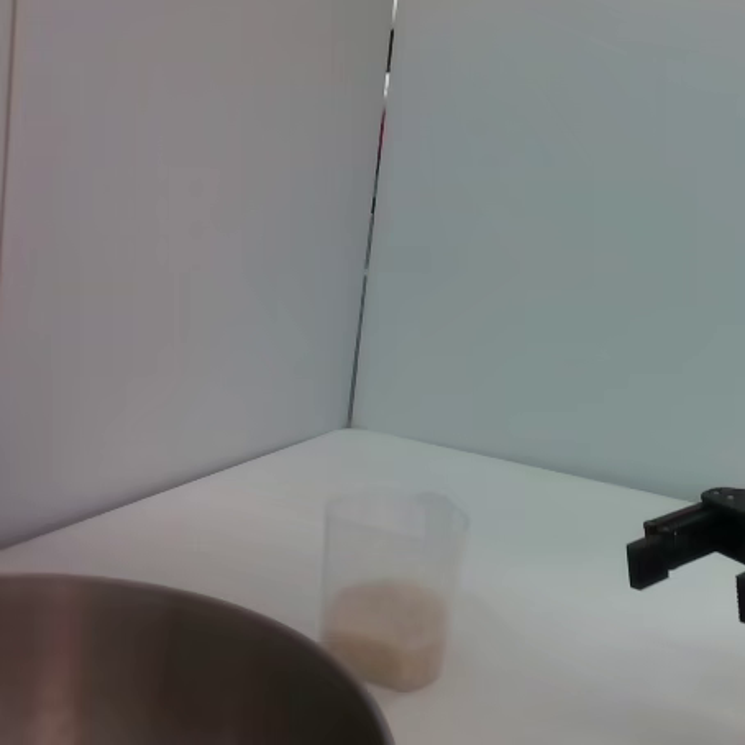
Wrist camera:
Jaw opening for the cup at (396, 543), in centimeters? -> 6.3cm
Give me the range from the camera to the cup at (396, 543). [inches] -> 18.1in
